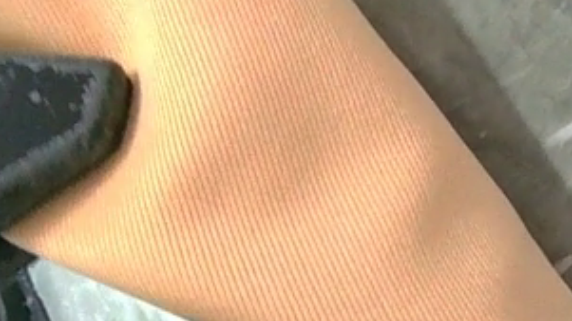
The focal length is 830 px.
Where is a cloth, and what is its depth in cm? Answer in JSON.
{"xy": [295, 213], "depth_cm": 9.5}
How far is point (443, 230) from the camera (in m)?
0.098
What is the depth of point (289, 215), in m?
0.095
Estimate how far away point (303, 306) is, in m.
0.094
